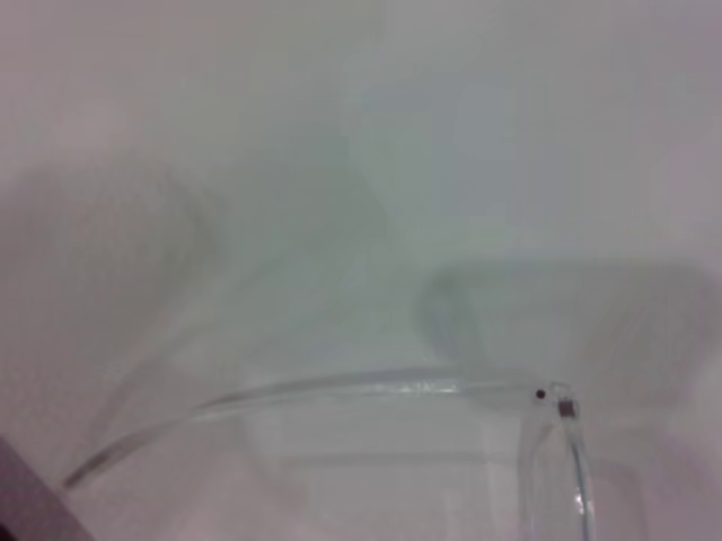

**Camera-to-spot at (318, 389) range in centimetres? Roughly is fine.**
25

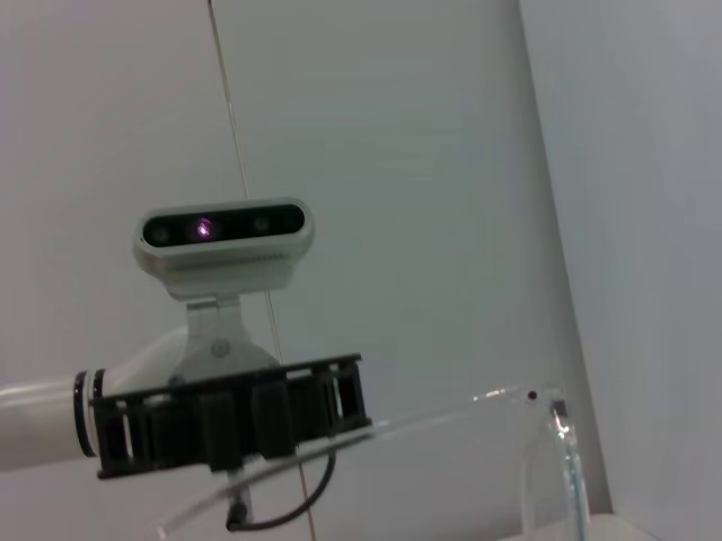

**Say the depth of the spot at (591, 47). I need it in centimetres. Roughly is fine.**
67

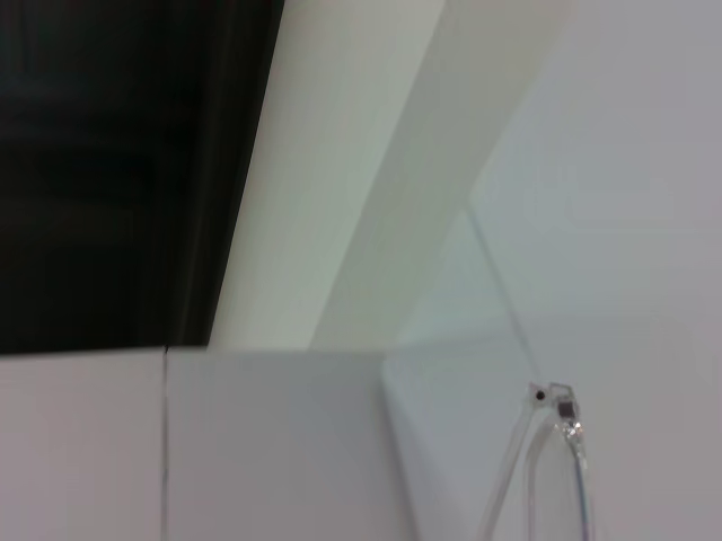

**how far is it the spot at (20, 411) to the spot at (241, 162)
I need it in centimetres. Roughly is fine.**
144

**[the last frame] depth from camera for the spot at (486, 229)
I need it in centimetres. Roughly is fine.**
83

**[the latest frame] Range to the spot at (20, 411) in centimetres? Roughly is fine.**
98

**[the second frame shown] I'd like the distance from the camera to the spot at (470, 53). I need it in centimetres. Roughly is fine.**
82

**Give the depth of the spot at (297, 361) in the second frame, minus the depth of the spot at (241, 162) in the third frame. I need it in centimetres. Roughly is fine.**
-149

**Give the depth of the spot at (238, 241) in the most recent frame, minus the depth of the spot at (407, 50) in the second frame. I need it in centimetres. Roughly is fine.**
147

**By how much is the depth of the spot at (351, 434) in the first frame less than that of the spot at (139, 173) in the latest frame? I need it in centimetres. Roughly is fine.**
239

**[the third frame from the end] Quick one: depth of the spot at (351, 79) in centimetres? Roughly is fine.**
30

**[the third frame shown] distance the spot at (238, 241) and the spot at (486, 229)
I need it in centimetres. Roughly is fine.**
156

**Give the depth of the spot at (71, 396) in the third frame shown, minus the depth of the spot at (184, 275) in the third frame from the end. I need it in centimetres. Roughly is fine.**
75

